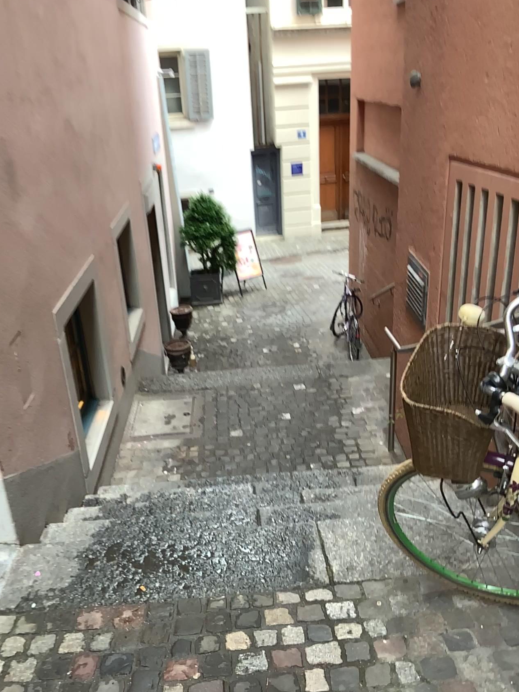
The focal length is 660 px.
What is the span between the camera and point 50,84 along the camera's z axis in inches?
146

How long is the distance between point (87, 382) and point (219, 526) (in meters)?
1.90

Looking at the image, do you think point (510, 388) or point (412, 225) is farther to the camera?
point (412, 225)

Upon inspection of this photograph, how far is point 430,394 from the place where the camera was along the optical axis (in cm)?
197

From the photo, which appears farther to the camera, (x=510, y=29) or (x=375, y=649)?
(x=510, y=29)

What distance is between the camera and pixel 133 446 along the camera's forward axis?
4.83m

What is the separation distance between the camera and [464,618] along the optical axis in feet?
7.18

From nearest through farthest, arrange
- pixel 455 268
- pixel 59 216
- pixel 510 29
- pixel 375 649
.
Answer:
pixel 375 649 → pixel 510 29 → pixel 455 268 → pixel 59 216

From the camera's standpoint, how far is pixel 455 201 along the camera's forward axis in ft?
11.0

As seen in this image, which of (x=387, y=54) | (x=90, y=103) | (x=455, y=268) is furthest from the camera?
(x=90, y=103)

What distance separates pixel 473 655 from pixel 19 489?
186cm

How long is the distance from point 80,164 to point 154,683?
343 cm

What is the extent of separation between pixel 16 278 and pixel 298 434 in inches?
105

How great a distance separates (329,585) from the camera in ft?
7.87

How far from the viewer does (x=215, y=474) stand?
4.36m

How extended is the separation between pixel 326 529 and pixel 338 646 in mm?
711

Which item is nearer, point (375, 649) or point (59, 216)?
point (375, 649)

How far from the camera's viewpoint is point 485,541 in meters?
2.06

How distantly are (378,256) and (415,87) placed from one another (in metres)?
1.19

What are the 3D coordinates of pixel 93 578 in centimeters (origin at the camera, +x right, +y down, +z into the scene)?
(-64, 90, 252)

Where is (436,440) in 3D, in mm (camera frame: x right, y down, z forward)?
(476, 255, 1764)

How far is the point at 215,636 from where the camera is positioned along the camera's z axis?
2179 millimetres

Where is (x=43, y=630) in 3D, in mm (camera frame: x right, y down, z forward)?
(-746, 987, 2256)
